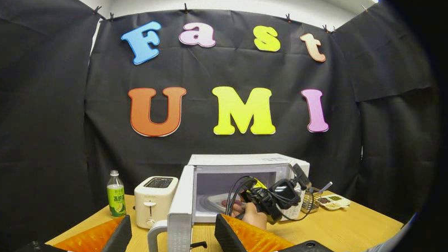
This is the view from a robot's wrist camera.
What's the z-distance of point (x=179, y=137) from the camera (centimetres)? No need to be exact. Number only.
88
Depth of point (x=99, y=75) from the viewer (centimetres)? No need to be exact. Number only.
81
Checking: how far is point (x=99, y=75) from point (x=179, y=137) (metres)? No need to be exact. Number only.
0.64
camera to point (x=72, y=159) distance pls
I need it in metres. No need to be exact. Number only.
0.63
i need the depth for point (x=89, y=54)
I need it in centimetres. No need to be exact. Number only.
75
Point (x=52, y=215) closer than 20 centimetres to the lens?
no
